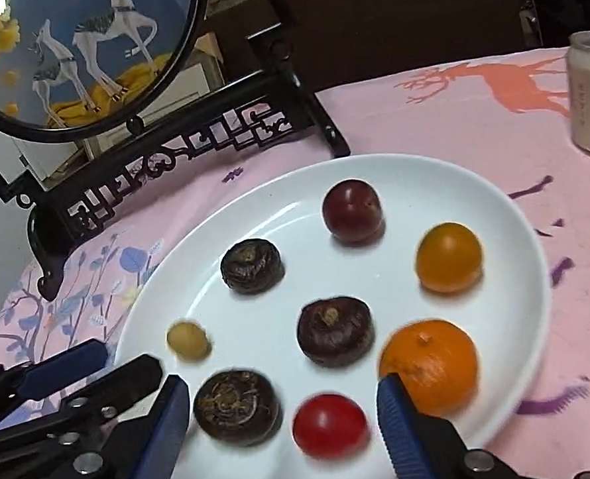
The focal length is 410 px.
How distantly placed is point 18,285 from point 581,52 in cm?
68.6

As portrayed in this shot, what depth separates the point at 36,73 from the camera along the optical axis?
0.354m

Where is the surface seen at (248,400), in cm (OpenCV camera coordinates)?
(-2.3, 7.8, 18.6)

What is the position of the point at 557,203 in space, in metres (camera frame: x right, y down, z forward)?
(0.179, -0.029, 0.237)

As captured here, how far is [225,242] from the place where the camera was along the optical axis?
31.5cm

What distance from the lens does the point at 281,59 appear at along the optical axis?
0.405m

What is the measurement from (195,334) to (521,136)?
1.006 ft

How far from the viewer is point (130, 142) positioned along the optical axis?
42.6 centimetres

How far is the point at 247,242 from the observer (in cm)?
28.2

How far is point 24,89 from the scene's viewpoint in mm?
358

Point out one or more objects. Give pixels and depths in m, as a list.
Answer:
- orange (430, 365): 0.152 m
- white plate (524, 258): 0.187 m
- red tomato (331, 425): 0.156 m

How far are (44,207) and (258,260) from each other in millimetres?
344

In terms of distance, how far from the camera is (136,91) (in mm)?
398

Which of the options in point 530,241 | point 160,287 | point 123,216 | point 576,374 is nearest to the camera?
point 576,374

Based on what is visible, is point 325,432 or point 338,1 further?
point 338,1

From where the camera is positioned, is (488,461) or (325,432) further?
(325,432)

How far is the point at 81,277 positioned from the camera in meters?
0.425

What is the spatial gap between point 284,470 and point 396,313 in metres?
0.105
